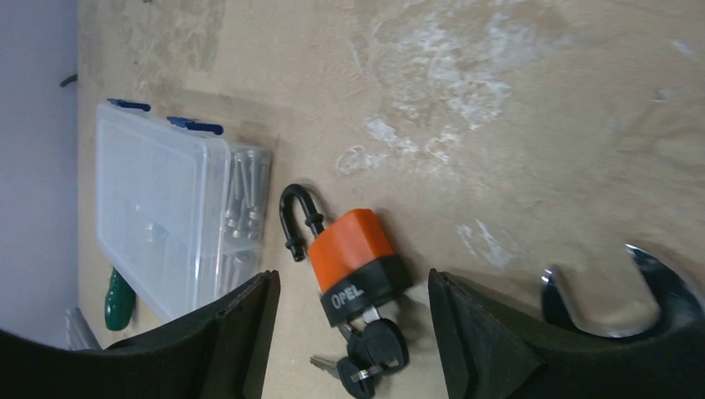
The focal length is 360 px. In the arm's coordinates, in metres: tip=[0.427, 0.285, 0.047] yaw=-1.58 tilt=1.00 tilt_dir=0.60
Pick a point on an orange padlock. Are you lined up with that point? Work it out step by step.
Orange padlock: pixel (354, 258)
Spot straight below the gripper: (365, 265)
Error right in the picture ≈ -0.007 m
Error up in the picture ≈ 0.002 m
Picture right, in the arm's axes = (cos(yaw), sin(yaw)) = (cos(-1.58), sin(-1.58)) = (-0.009, -1.000)
Picture up, in the arm's axes = (-sin(yaw), cos(yaw)) = (1.000, -0.009)
Move = error right × picture right + error up × picture up = -0.007 × (-0.009, -1.000) + 0.002 × (1.000, -0.009) = (0.002, 0.007) m
Target = tip + move = (0.427, 0.285) + (0.002, 0.007) = (0.429, 0.292) m
Distance to move = √(0.002² + 0.007²) = 0.007 m
Lined up (within 0.02 m)? 0.007 < 0.02, so yes
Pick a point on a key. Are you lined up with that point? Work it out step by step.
Key: pixel (382, 339)
Spot straight below the gripper: (365, 265)
Error right in the picture ≈ 0.004 m
Error up in the picture ≈ -0.034 m
Picture right, in the arm's axes = (cos(yaw), sin(yaw)) = (cos(-1.58), sin(-1.58)) = (-0.009, -1.000)
Picture up, in the arm's axes = (-sin(yaw), cos(yaw)) = (1.000, -0.009)
Move = error right × picture right + error up × picture up = 0.004 × (-0.009, -1.000) + (-0.034) × (1.000, -0.009) = (-0.034, -0.004) m
Target = tip + move = (0.427, 0.285) + (-0.034, -0.004) = (0.393, 0.281) m
Distance to move = √((-0.034)² + (-0.004)²) = 0.034 m
Lined up (within 0.02 m)? 0.034 ≥ 0.02, so no
